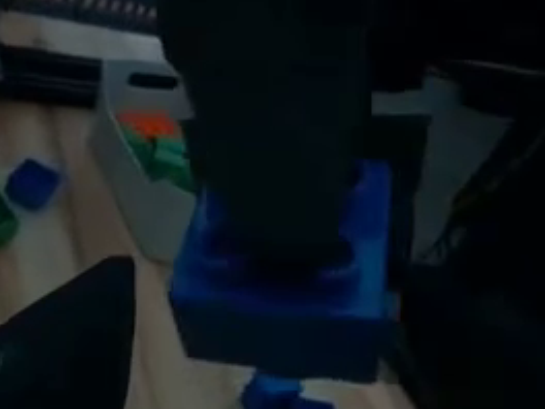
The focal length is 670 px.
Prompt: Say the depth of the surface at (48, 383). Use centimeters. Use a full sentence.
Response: The estimated depth of the surface at (48, 383) from the camera is 6.6 centimeters.

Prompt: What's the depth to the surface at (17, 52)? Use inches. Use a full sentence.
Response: The surface at (17, 52) appears at a camera distance of 26.0 inches.

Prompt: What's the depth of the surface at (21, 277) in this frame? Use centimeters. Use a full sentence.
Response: The surface at (21, 277) has a depth from the camera of 47.9 centimeters.

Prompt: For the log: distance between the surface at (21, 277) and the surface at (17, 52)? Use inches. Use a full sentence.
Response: From the surface at (21, 277) to the surface at (17, 52) it is 11.3 inches.

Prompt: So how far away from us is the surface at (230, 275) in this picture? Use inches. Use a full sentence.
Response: From the lens, the surface at (230, 275) is about 4.8 inches away.

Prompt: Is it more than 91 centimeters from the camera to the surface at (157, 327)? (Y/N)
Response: N

